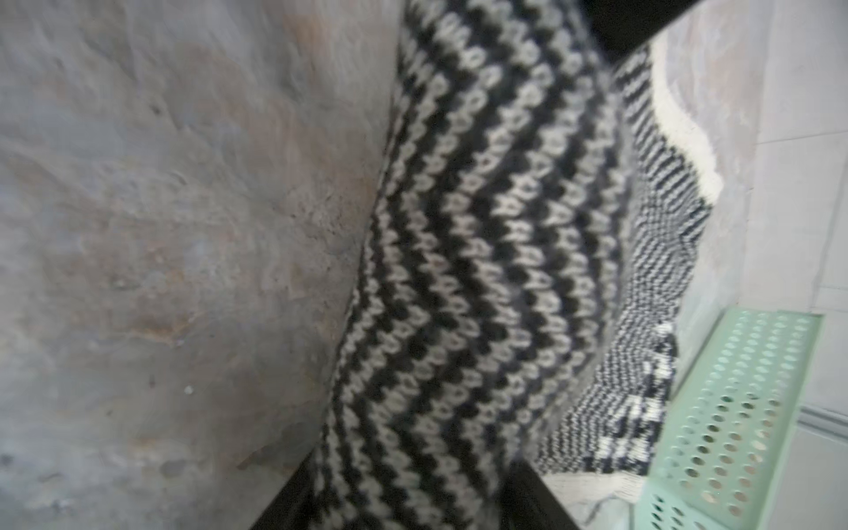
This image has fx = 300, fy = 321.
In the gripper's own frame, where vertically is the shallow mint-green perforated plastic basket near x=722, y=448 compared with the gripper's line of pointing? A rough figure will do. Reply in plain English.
Seen from the wrist camera, the shallow mint-green perforated plastic basket sits off the gripper axis vertically, at 0.17 metres down.

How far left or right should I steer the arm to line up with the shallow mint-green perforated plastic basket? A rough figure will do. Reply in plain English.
The side offset from the fingertips to the shallow mint-green perforated plastic basket works out to 0.28 metres right.

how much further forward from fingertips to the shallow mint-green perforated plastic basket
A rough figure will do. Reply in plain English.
To be level with the shallow mint-green perforated plastic basket, the gripper must still advance 0.12 metres.

